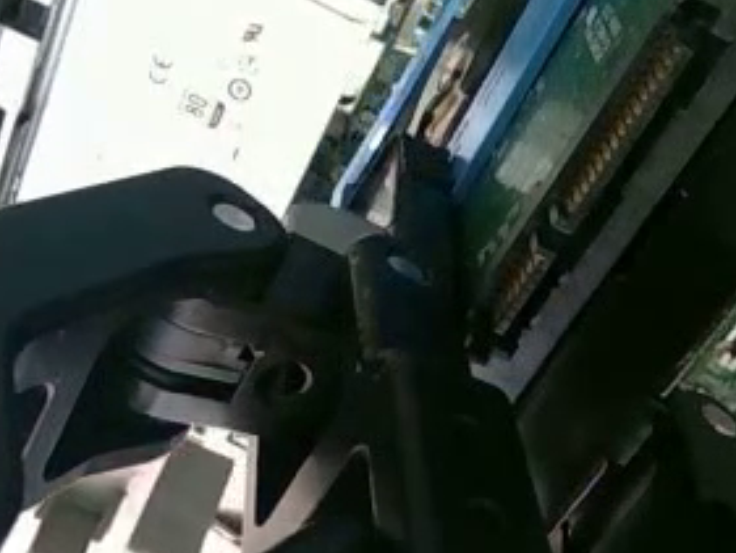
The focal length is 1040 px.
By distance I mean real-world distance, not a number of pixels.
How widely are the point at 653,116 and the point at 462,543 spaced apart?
0.06m

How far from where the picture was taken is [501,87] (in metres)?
0.15

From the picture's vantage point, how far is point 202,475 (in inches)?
18.38

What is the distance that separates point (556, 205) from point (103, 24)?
0.680ft

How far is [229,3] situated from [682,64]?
0.653 ft

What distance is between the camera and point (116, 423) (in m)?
0.10

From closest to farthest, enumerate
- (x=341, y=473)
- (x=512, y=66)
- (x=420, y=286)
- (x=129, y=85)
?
(x=341, y=473) → (x=420, y=286) → (x=512, y=66) → (x=129, y=85)

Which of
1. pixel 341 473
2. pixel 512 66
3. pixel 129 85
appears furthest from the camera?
pixel 129 85

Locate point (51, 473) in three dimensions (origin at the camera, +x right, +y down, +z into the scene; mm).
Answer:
(-29, 18, 98)

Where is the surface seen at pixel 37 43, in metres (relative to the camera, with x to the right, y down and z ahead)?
(-0.089, -0.063, 0.290)

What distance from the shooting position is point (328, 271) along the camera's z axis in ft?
0.39

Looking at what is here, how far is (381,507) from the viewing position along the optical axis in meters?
0.08

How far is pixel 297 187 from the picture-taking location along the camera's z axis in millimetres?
313

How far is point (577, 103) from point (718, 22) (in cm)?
2.2

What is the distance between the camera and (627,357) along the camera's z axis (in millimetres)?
121

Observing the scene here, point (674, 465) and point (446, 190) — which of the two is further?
point (446, 190)

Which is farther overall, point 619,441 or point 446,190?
point 446,190

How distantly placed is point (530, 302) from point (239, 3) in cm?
19.0

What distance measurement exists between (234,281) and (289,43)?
194 millimetres

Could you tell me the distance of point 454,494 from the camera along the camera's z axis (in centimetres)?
8.1

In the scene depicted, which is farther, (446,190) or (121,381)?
(446,190)

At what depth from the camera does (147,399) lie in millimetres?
105

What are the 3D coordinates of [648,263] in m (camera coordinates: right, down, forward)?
(0.032, -0.001, 0.116)
